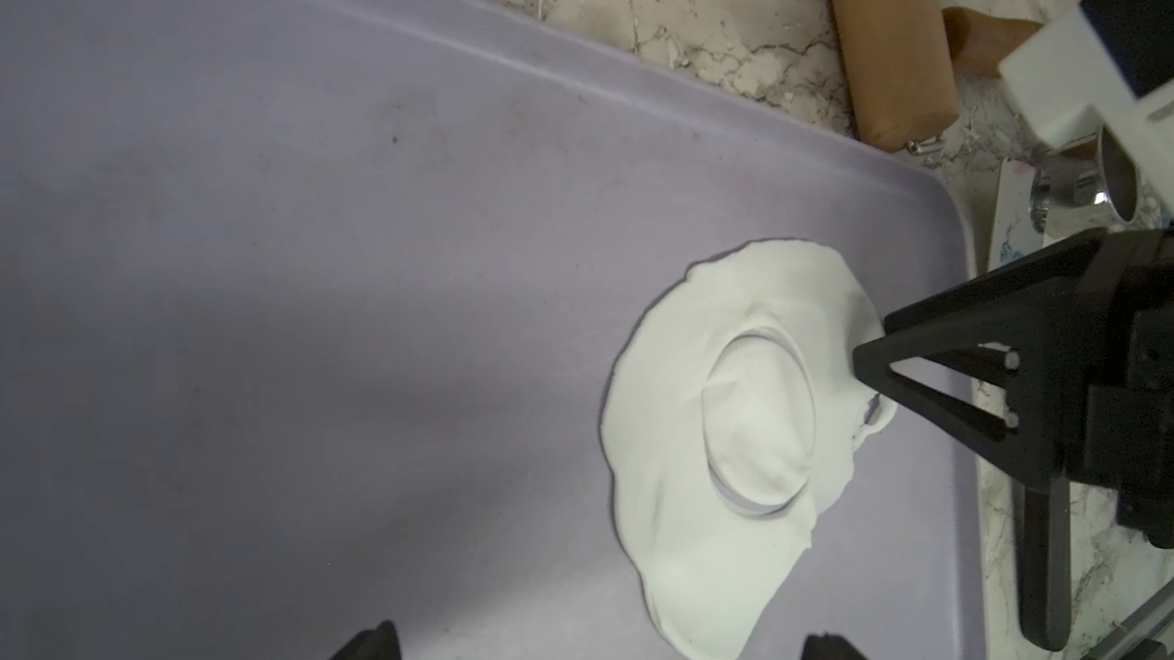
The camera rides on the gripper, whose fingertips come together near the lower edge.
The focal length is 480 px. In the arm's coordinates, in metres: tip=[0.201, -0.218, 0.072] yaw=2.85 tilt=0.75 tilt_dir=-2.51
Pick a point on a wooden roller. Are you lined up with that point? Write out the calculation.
Wooden roller: pixel (887, 40)
Spot straight below the gripper: (502, 579)
Error right in the picture ≈ 0.163 m
Error up in the picture ≈ 0.205 m
Picture right, in the arm's axes = (cos(yaw), sin(yaw)) = (cos(2.85), sin(2.85)) = (-0.958, 0.287)
Picture up, in the arm's axes = (-sin(yaw), cos(yaw)) = (-0.287, -0.958)
Move = error right * picture right + error up * picture up = 0.163 * (-0.958, 0.287) + 0.205 * (-0.287, -0.958) = (-0.215, -0.150) m
Goal = tip + move = (0.201, -0.218) + (-0.215, -0.150) = (-0.014, -0.368) m
Distance to move = sqrt((-0.215)^2 + (-0.150)^2) = 0.262 m
Lined up (within 0.02 m)? 0.262 >= 0.02, so no
